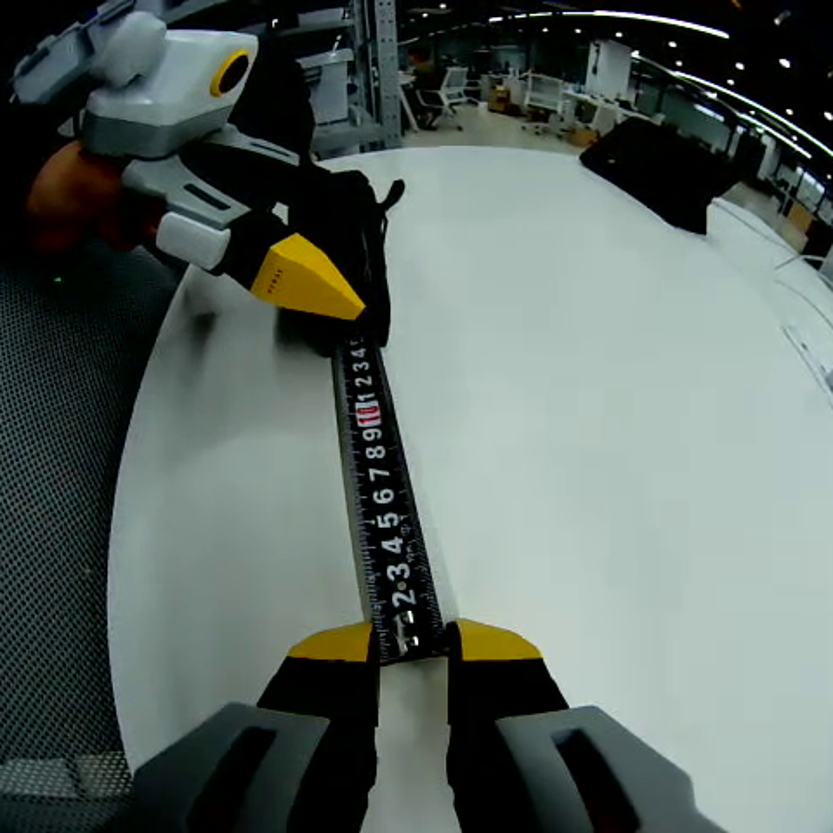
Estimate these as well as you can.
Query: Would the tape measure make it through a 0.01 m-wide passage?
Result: Nope.
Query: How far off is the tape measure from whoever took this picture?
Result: 0.116 m.
